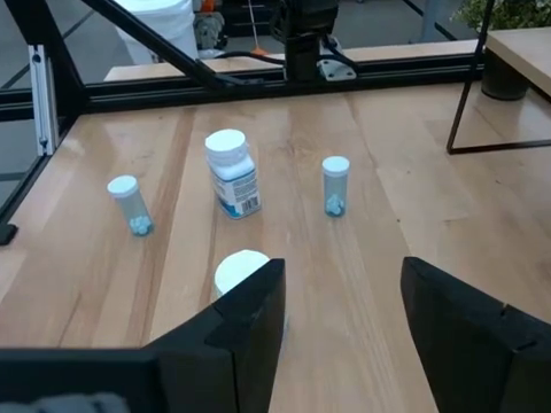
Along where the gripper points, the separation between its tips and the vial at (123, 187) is 23.6 centimeters.
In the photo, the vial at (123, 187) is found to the left of the gripper.
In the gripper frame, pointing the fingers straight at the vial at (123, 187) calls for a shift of 18.4 centimeters left and 4.8 centimeters down.
